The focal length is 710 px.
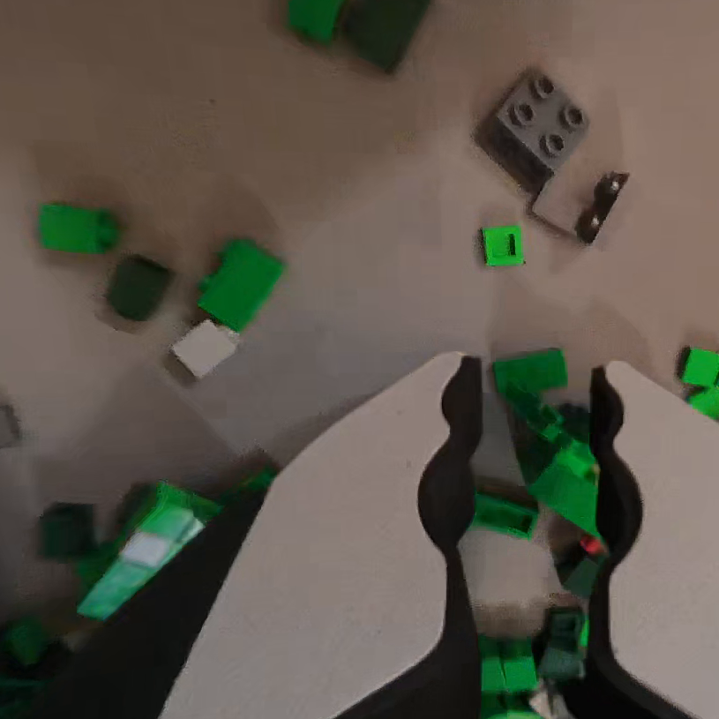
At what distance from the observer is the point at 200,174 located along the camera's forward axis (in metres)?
0.157

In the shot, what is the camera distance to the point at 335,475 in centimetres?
9.9

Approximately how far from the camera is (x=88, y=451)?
0.174m

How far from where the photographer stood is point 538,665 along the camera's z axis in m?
0.174

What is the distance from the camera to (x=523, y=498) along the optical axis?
16.7 centimetres
